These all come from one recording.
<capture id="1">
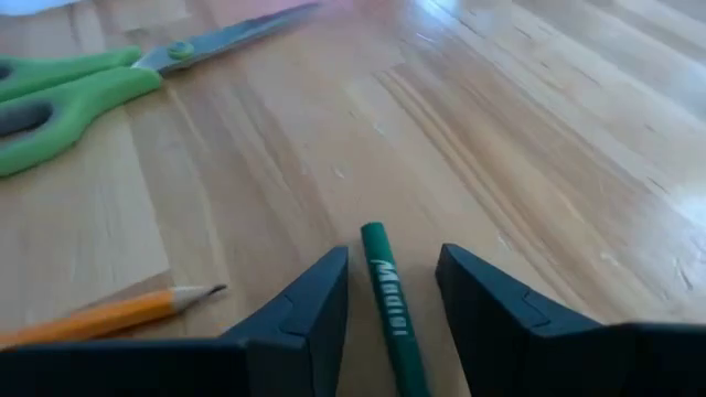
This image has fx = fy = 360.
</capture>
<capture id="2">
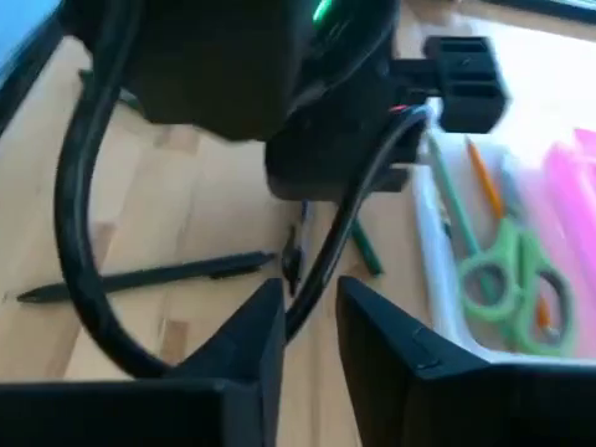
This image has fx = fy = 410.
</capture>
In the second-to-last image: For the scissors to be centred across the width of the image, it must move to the right.
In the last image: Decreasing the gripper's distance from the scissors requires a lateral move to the right.
